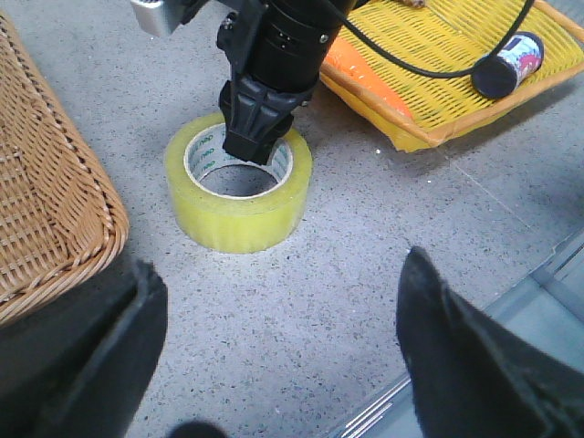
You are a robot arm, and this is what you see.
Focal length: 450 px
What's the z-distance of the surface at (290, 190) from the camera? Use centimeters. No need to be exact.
Looks like 32 centimeters.
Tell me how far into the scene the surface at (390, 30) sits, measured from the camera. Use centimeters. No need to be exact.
Depth: 55 centimeters.
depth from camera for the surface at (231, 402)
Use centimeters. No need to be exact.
27 centimeters.
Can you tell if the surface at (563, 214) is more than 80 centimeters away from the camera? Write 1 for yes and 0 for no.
0
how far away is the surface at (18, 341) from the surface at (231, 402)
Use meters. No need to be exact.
0.22 meters or so.
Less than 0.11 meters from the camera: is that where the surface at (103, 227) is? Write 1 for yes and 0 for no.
0
